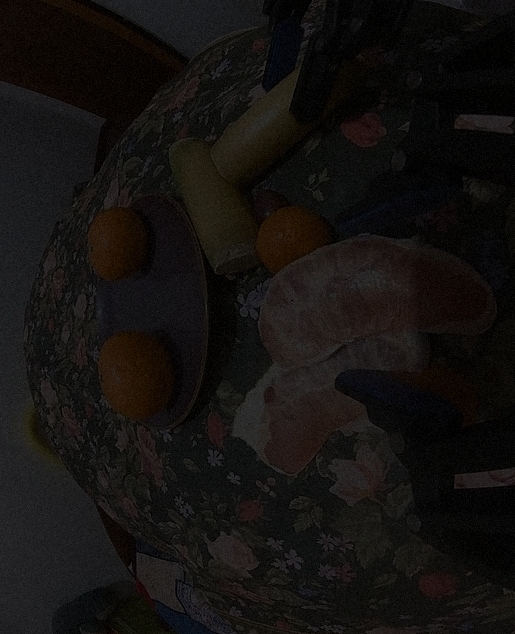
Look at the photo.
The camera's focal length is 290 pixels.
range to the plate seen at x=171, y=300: 0.22 metres
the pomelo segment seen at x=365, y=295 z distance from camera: 0.11 metres
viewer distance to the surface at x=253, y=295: 0.18 metres
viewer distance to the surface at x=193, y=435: 0.20 metres
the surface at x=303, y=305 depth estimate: 0.12 metres
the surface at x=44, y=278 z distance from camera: 0.47 metres
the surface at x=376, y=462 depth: 0.12 metres
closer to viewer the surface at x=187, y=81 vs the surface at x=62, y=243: the surface at x=187, y=81
